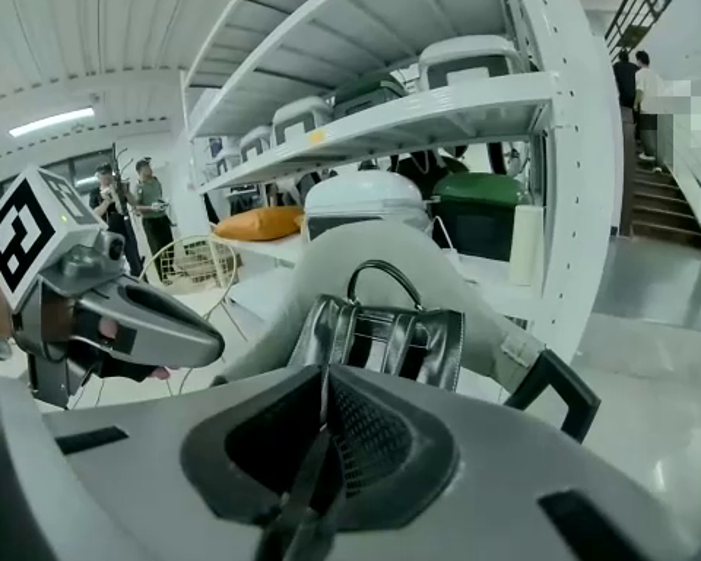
Estimate the real-world distance between pixel x=285, y=76 and the black leather bag at x=389, y=339. No need to be exact. Answer: 1193 millimeters
What distance is there between pixel x=202, y=94 and the grey shell chair at x=330, y=252? No need to be exact. Answer: 3870 millimeters
What's nearer the camera in this picture, the black leather bag at x=389, y=339 or the grey shell chair at x=330, y=252? Answer: The black leather bag
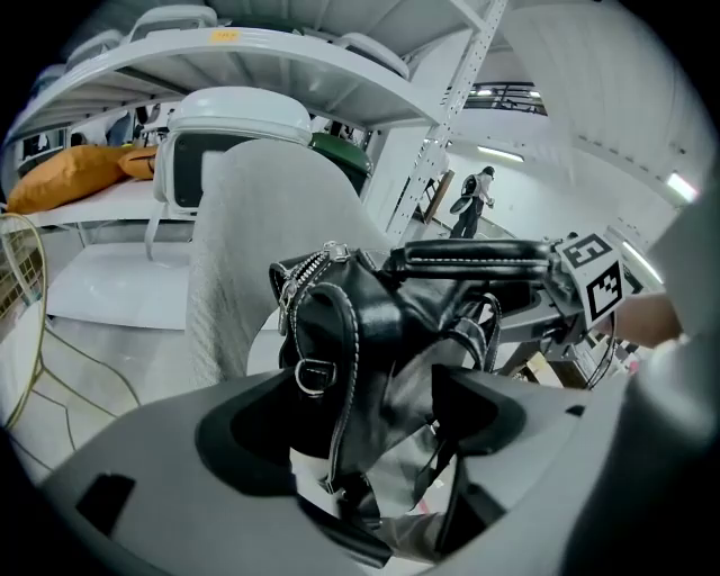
Estimate the real-world distance between pixel x=242, y=250 and pixel x=251, y=309. No need to be exact. Answer: 81 millimeters
What distance is there between pixel x=294, y=248 and pixel x=329, y=225? No need to be exact. Answer: 84 millimeters
What's nearer the camera in this picture, pixel x=329, y=225 or pixel x=465, y=169? Answer: Pixel x=329, y=225
